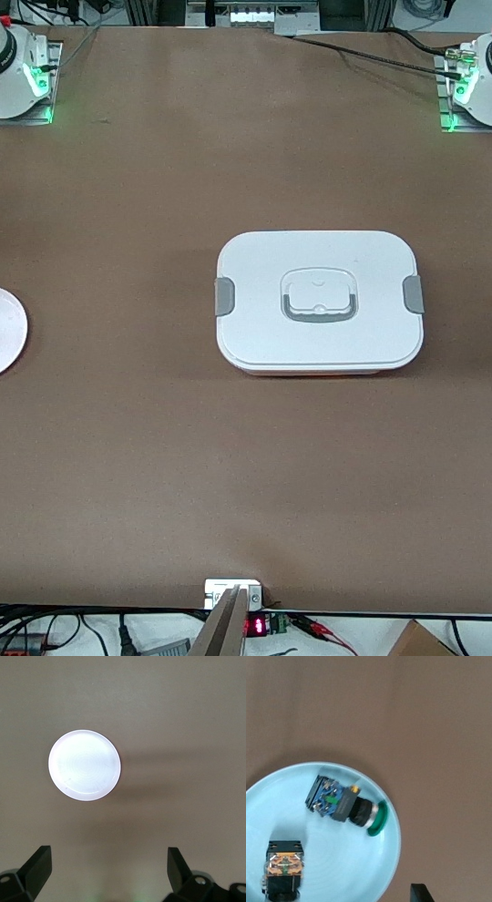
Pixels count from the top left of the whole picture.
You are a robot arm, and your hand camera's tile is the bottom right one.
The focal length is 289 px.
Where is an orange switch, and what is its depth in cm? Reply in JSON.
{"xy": [283, 877], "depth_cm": 26.8}
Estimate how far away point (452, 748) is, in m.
0.331
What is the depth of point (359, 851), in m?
0.322
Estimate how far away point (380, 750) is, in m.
0.309
